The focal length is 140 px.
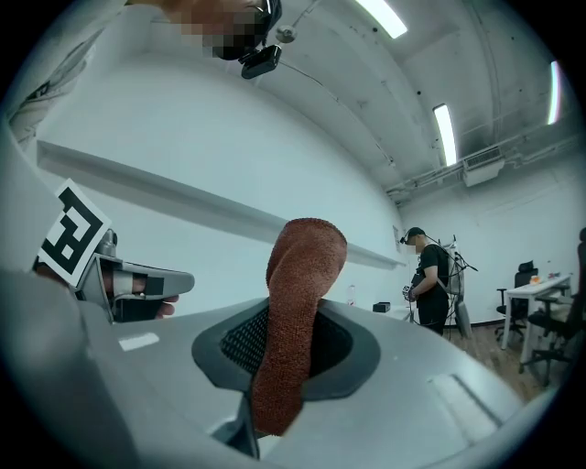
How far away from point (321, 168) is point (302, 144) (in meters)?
0.328

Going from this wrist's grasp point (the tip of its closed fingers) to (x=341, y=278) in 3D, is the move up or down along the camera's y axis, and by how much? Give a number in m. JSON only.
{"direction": "down", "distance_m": 0.434}

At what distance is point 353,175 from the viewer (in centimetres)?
184.0

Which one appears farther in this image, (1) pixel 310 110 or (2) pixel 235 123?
(1) pixel 310 110

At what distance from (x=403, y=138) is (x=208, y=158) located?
109.81 inches

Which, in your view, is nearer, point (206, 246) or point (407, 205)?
point (206, 246)

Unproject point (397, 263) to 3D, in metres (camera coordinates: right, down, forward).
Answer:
(2.017, 0.600, 2.263)

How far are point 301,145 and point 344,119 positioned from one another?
37.69 inches

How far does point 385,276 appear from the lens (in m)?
1.978

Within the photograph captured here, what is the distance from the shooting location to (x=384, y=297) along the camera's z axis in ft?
5.926

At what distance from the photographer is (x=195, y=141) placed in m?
0.692

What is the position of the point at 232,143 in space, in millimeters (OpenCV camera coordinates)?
(-439, -639, 845)

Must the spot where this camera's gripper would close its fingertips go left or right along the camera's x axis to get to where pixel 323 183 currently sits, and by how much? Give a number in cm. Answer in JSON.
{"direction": "right", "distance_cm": 31.0}

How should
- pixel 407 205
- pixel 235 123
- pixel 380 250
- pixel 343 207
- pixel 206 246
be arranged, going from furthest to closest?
pixel 407 205
pixel 380 250
pixel 343 207
pixel 235 123
pixel 206 246

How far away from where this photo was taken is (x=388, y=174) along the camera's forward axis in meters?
2.297

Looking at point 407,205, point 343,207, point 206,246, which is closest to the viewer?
point 206,246

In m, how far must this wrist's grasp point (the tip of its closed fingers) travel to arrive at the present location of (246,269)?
0.817

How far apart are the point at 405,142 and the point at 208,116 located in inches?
110.89

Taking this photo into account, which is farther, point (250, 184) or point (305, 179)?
point (305, 179)

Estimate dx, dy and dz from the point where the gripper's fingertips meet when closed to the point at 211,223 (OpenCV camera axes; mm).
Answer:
(-495, -104, 674)

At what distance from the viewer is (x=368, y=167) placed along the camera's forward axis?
2242 mm

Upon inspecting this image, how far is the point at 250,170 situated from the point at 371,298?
6.513ft

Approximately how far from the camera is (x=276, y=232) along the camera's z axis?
1.047 m

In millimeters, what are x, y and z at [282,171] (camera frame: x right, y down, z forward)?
(-86, -481, 1043)

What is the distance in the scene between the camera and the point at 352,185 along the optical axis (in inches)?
67.61

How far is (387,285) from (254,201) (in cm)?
240.7

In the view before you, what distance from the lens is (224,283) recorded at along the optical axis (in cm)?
74.3
